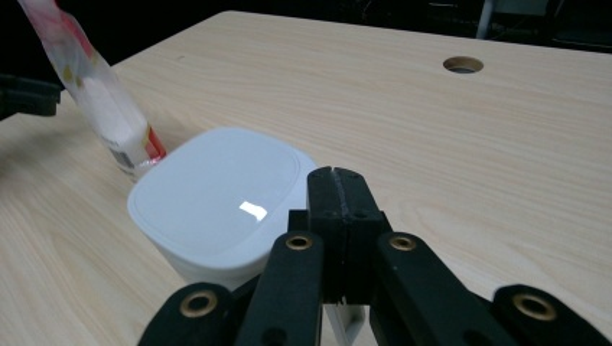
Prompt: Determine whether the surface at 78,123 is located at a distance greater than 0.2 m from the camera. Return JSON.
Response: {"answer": true}

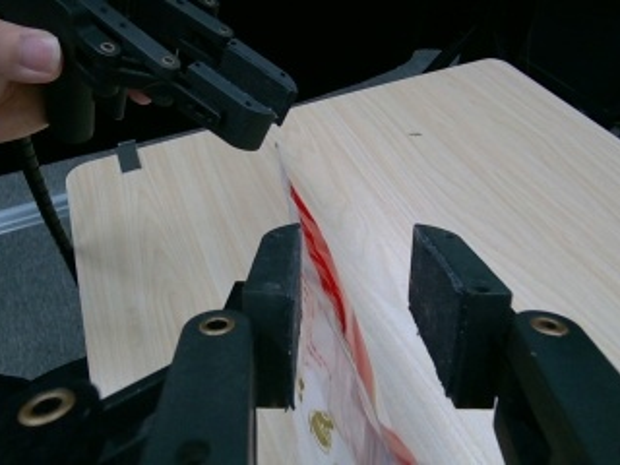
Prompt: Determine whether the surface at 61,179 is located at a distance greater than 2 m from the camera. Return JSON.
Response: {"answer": false}

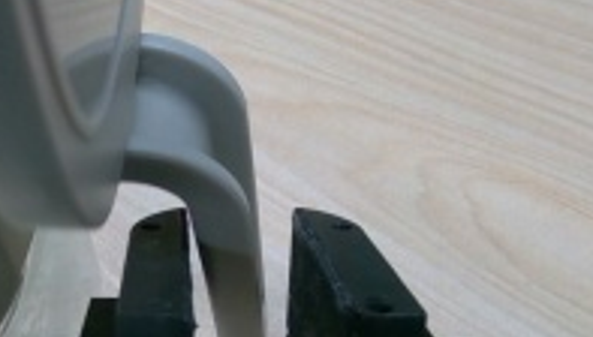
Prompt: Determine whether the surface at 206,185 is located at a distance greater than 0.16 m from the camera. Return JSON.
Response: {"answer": false}

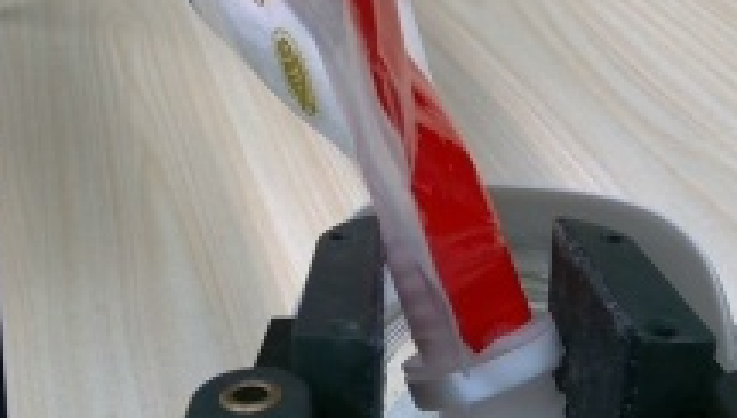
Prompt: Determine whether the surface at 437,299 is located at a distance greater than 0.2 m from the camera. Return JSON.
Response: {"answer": false}

